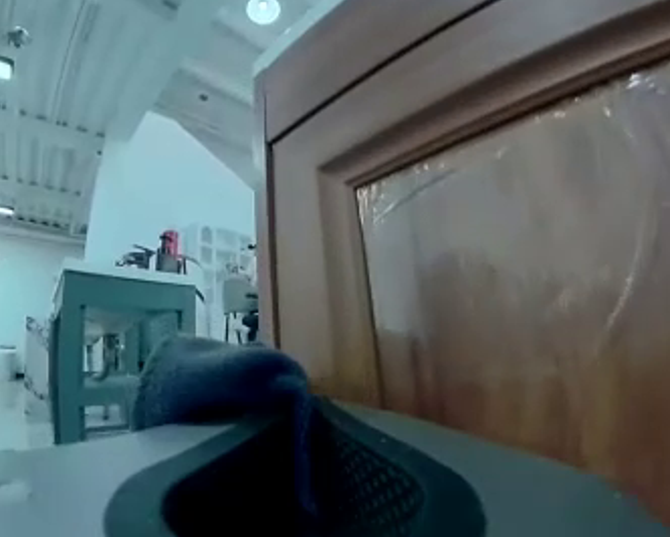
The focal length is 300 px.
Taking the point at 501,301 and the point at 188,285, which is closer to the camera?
the point at 501,301

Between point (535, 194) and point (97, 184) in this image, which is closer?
point (535, 194)

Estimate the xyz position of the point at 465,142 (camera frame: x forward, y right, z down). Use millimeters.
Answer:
(115, 54, -51)

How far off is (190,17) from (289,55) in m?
2.341

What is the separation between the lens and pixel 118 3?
1353mm

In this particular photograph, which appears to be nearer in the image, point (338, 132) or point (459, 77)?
point (459, 77)

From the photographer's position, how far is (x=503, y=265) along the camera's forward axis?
0.103 meters

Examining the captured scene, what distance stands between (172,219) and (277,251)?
4.035 metres

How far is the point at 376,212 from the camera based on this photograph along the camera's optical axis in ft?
0.454

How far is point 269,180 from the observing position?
179 mm

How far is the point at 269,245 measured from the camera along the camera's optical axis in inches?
6.72

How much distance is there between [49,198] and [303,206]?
5716 millimetres

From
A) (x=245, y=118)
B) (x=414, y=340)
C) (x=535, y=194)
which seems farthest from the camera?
(x=245, y=118)

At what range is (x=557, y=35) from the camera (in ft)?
0.276

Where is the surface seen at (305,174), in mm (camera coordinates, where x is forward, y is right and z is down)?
(161, -16, -51)

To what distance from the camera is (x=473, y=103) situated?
0.357ft

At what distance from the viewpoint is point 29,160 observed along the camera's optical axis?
109.26 inches

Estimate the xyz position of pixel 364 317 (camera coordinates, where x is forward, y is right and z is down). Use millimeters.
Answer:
(135, 13, 22)

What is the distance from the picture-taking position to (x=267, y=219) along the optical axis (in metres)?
0.173

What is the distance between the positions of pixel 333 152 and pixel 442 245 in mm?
74

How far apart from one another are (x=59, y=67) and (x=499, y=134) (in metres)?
3.519

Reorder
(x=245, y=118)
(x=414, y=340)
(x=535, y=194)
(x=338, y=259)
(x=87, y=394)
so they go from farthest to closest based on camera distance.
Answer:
(x=245, y=118) > (x=87, y=394) > (x=338, y=259) > (x=414, y=340) > (x=535, y=194)

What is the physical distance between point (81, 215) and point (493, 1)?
5910 millimetres
